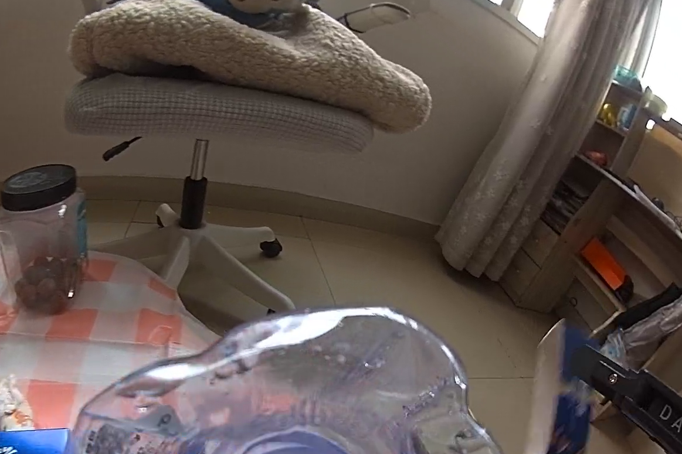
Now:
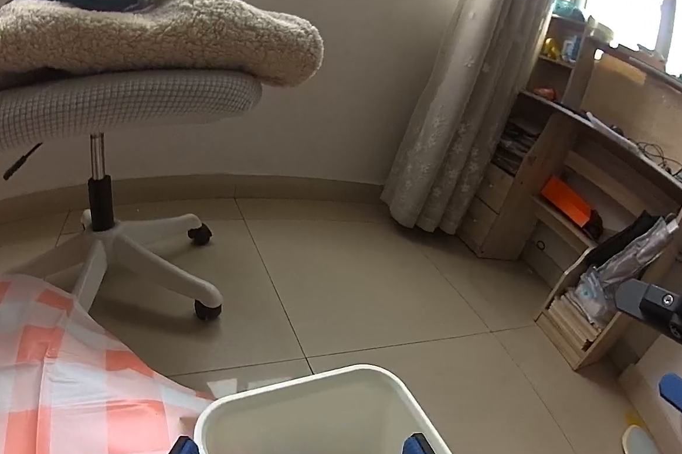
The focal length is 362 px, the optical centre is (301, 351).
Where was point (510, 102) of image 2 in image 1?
[565, 165]
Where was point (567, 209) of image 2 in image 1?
[603, 271]
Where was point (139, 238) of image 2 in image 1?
[221, 241]
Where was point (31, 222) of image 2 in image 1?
[101, 203]
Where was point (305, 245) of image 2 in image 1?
[365, 273]
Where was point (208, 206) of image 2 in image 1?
[276, 221]
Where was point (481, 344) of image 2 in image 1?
[512, 388]
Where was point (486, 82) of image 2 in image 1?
[547, 144]
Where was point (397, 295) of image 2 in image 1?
[443, 332]
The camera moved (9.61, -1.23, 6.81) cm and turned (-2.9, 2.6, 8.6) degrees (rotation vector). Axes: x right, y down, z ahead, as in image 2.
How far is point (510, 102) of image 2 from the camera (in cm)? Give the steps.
In image 1: (565, 165)
Lens distortion: too large to triangulate
Depth ≈ 87.6 cm
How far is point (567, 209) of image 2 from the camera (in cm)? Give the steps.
In image 1: (603, 271)
Lens distortion: too large to triangulate
Depth ≈ 101.5 cm
